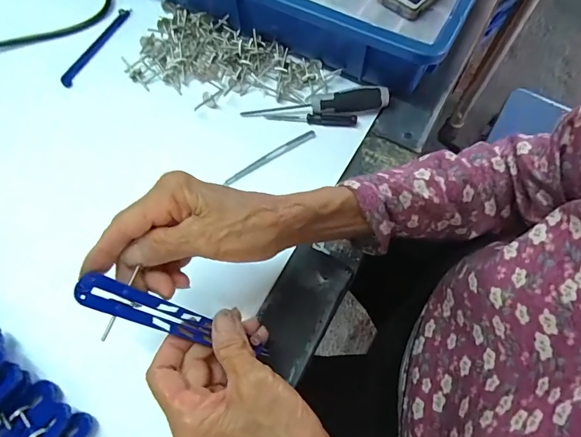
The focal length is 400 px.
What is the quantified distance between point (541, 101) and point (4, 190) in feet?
4.253

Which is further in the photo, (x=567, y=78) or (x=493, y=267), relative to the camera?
(x=567, y=78)

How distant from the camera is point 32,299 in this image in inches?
14.66

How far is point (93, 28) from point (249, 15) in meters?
0.197

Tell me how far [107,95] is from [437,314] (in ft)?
1.319

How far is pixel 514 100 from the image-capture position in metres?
1.167

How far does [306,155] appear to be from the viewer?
399 millimetres

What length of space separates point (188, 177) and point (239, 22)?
281mm

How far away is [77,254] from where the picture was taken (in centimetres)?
40.4

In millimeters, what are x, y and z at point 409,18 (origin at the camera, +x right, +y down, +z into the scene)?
(136, -228, 457)

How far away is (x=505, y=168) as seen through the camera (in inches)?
11.25

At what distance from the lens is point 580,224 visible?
23.1 centimetres

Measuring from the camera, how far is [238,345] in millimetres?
242

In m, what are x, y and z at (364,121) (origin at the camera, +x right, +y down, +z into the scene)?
(0.076, -0.100, 0.410)

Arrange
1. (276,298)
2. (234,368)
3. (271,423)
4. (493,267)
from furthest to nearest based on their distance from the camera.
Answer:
(276,298) → (493,267) → (234,368) → (271,423)

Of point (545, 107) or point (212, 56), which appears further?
point (545, 107)

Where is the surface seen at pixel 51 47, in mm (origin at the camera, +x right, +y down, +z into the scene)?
(-274, -196, 458)

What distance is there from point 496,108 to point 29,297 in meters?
1.614

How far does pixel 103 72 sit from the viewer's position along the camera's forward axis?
0.440 meters

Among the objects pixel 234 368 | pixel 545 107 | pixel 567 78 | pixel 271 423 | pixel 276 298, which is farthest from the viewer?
pixel 567 78

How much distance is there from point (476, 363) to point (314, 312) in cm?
12.0

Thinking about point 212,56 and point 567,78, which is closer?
point 212,56

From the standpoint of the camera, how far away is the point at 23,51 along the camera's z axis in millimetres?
455
